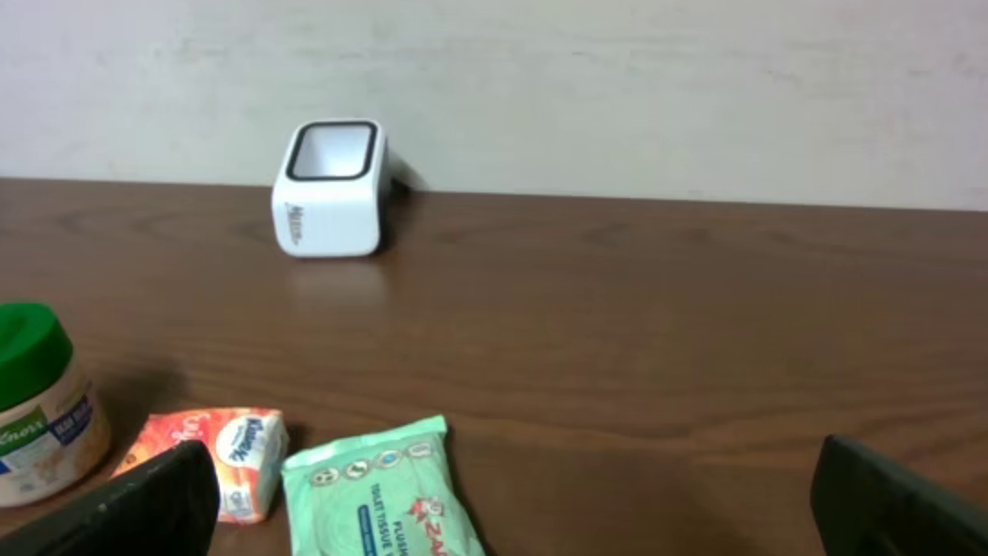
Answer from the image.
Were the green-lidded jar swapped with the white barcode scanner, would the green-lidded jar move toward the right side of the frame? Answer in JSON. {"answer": "yes"}
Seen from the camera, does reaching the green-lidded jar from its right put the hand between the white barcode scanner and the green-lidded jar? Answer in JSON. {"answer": "yes"}
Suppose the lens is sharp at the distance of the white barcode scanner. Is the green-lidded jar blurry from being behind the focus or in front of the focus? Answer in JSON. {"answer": "in front of the focus"}
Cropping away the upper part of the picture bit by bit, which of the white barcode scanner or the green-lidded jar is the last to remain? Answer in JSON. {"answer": "the green-lidded jar"}
